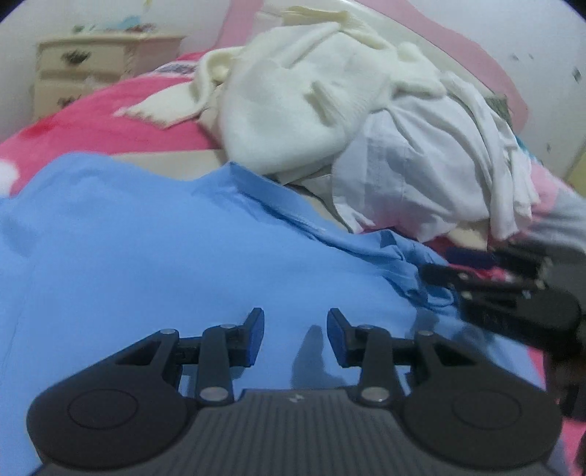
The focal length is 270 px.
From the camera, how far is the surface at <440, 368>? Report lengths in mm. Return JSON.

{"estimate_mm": 64}

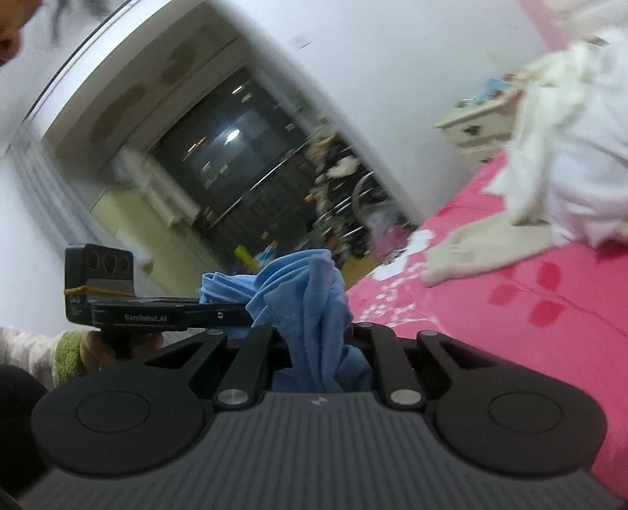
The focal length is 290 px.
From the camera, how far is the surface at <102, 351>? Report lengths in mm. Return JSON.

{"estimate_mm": 191}

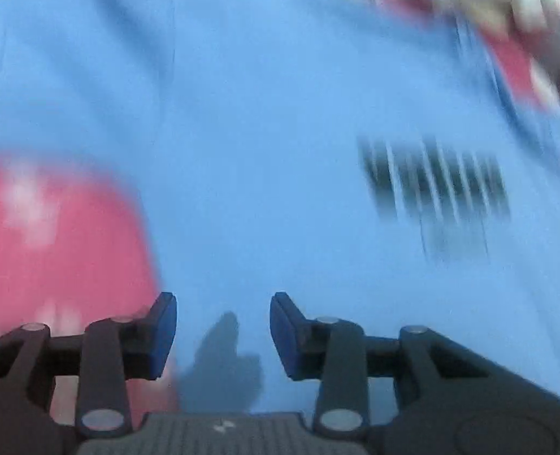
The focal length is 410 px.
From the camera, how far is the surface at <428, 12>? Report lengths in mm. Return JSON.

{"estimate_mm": 442}

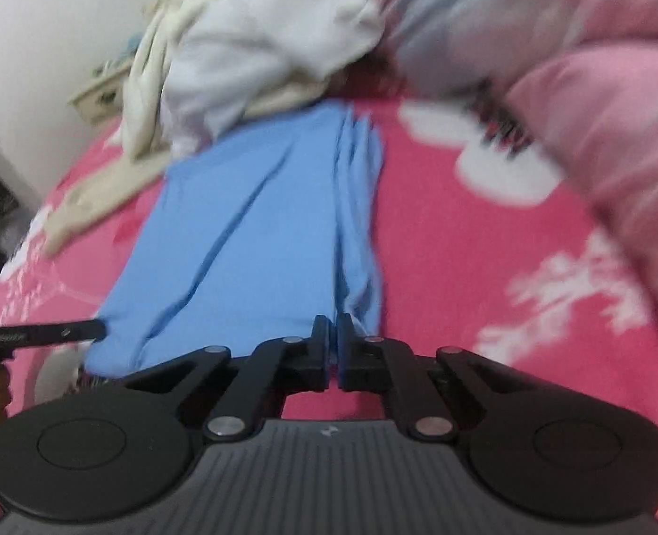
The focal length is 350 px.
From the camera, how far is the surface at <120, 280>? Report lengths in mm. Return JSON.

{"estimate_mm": 275}

